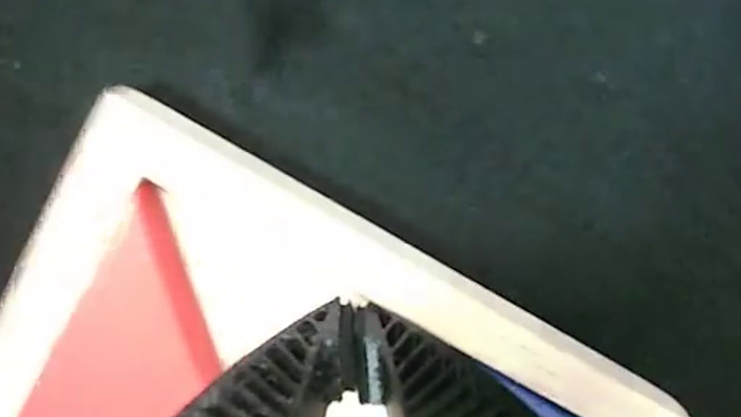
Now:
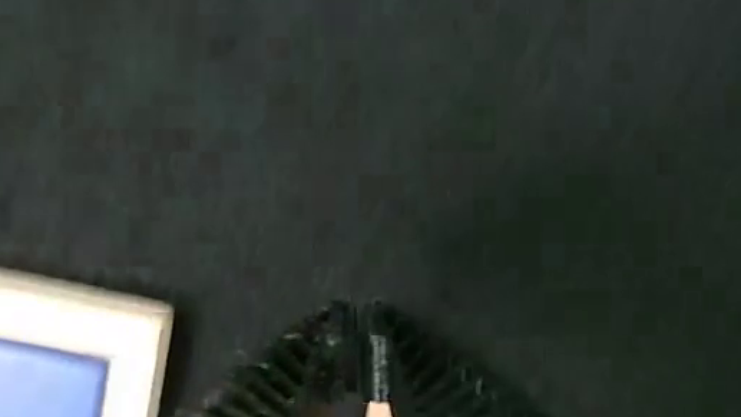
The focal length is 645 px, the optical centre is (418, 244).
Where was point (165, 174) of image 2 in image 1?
[665, 142]
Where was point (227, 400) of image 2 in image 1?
on the gripper
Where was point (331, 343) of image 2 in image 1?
on the gripper
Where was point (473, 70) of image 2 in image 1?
out of view
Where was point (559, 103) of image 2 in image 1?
out of view
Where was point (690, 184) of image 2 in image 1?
out of view
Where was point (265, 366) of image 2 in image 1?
on the gripper
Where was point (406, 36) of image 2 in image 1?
out of view
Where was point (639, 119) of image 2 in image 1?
out of view
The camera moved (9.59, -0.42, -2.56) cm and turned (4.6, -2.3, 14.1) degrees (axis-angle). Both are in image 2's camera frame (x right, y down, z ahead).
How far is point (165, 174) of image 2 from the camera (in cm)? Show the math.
Match in image 1: (665, 142)
Lens distortion: small
Without the rotation = (665, 142) rotated by (-4.6, 2.3, -14.1) degrees = (665, 133)
Disparity in x = 665 − 165 = 500 px
Pixels from centre = 665 − 418 = 247 px
Depth = (focal length × move right − pixels from centre × move ahead) ÷ disparity = (645 × 9.59 − 247 × (-2.56)) ÷ 500 = (6185.55 − (-632.32)) ÷ 500 = 6817.87 ÷ 500 = 13.6 cm
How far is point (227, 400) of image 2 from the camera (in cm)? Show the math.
Match in image 1: it moves with the camera, so can't triangulate
Depth ≈ 10.0 cm
